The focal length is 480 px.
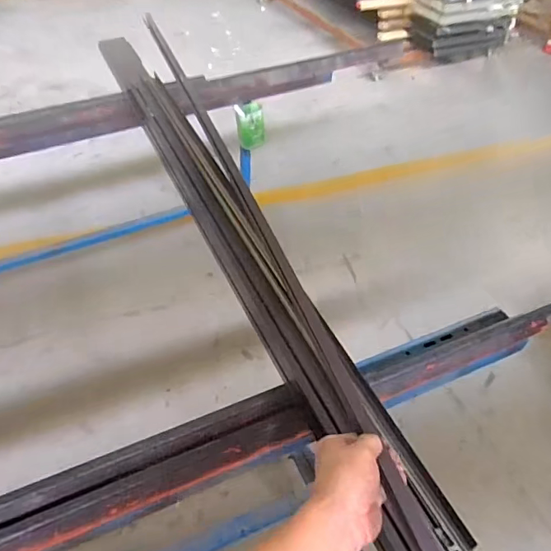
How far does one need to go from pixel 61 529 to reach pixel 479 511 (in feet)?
4.373

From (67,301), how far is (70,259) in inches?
8.38

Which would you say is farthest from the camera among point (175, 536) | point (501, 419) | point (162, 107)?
point (501, 419)

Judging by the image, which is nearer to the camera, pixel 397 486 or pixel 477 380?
pixel 397 486

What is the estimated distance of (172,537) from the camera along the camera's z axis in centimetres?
149.3

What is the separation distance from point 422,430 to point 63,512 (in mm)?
1304

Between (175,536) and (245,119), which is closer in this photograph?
(175,536)

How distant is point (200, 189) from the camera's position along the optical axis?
1.068 m

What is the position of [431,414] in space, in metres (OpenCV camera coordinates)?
(0.527, 0.472, 1.707)

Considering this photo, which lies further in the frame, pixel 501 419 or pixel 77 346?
pixel 77 346

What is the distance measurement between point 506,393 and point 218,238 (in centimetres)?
125.3

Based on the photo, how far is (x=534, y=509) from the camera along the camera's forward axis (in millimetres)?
1524

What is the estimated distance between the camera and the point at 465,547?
24.04 inches

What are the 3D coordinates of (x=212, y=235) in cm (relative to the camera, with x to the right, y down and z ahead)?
(-13.2, -8.3, 99.8)

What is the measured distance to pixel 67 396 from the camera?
6.194 feet

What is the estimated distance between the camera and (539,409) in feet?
5.554

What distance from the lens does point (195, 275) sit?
2.137m

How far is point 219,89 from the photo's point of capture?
5.356ft

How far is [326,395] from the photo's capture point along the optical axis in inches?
29.21

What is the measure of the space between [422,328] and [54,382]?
1.417 meters

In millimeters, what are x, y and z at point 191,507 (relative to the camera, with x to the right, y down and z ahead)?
(-258, 705, 1488)

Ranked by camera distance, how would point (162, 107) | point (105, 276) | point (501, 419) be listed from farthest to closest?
point (105, 276) → point (501, 419) → point (162, 107)

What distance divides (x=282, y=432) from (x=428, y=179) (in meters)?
2.134
